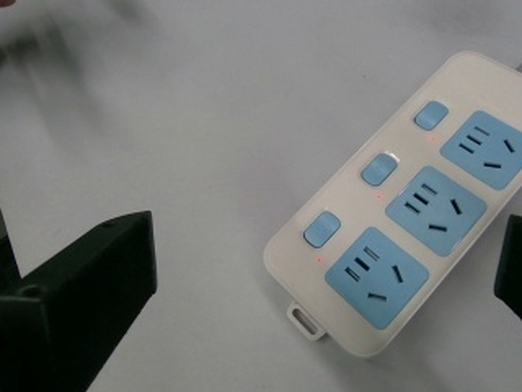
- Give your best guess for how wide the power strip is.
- 6.9cm
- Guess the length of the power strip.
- 17.5cm
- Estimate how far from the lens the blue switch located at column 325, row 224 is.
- 17.2cm
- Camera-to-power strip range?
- 16.3cm
